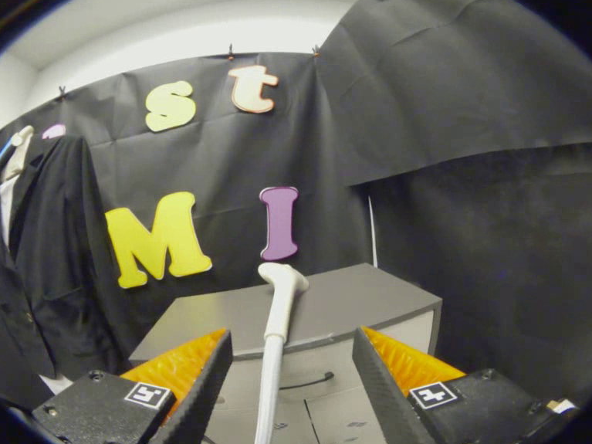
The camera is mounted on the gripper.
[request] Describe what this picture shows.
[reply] A gripper with two orange-padded fingers is in front of a grey cabinet and a white stick with a handle, with colourful letters on a black cloth backdrop and a dark jacket hanging at the left.
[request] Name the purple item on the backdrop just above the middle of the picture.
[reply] A letter I
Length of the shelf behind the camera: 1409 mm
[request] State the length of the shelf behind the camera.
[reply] The shelf behind the camera is 1409 mm long.
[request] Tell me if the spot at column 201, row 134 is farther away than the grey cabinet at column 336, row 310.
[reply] yes
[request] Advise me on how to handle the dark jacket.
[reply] Pinch the fabric gently and lift it without pulling hard, so it doesn't tear or crease.
